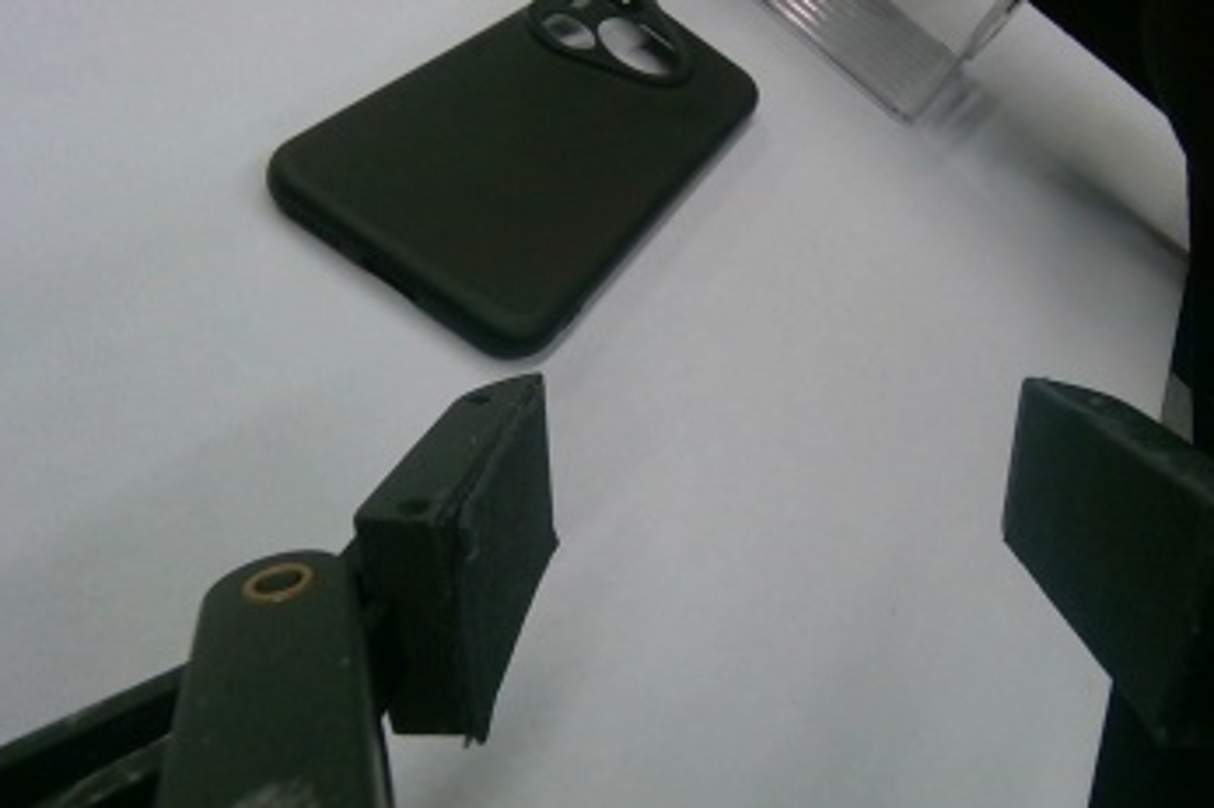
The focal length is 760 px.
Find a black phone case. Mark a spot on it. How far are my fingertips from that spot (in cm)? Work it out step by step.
Where the fingertips would meet: pixel (771, 433), depth: about 11.2 cm
Black phone case: pixel (495, 176), depth: about 20.1 cm
Ahead = object depth - fingertip depth = 20.1 - 11.2 = 8.9 cm
Right of the fingertips: about -6.5 cm
Down from the fingertips: about -6.7 cm
Distance = sqrt(ahead^2 + right^2 + down^2) = sqrt(8.9^2 + (-6.5)^2 + (-6.7)^2) = 12.9 cm
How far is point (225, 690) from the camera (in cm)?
5.5
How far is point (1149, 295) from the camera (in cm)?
35.1
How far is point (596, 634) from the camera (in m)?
0.161
